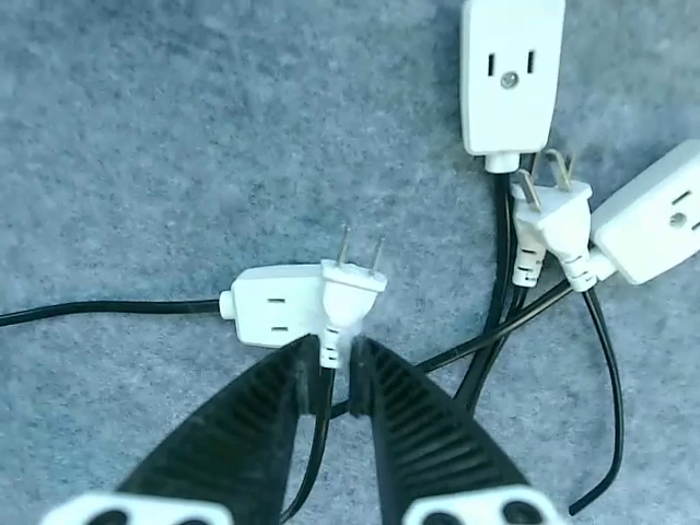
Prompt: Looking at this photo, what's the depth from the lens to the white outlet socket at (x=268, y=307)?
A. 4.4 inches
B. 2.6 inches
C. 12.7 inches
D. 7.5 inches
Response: D. 7.5 inches

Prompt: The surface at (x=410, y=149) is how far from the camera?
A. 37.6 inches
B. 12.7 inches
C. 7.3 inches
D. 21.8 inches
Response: C. 7.3 inches

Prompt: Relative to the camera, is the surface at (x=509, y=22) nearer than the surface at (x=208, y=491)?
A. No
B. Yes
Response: A. No

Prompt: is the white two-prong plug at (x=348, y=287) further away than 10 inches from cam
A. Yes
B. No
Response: B. No

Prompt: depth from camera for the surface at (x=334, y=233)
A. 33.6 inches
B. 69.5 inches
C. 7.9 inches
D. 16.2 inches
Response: C. 7.9 inches

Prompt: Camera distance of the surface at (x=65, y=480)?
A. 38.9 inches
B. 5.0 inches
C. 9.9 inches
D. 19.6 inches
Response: C. 9.9 inches

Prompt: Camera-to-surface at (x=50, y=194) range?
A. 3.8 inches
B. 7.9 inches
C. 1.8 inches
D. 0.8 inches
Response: B. 7.9 inches

